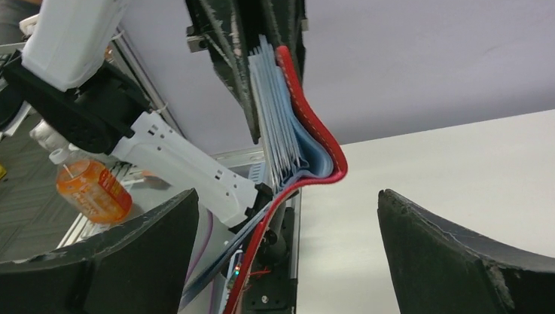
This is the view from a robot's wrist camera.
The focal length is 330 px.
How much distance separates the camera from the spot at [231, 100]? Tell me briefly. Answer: From the lens, the spot at [231, 100] is about 75.1 centimetres away.
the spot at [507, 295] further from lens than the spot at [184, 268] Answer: no
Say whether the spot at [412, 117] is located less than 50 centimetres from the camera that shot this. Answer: no
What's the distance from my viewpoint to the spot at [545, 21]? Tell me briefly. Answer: The spot at [545, 21] sits 55.7 centimetres from the camera.
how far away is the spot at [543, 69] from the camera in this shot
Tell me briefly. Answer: In camera coordinates, the spot at [543, 69] has a depth of 61.6 centimetres.
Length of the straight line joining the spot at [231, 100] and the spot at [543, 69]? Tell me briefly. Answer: The spot at [543, 69] lies at a distance from the spot at [231, 100] of about 64.4 centimetres.
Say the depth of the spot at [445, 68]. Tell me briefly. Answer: The depth of the spot at [445, 68] is 63.8 centimetres.
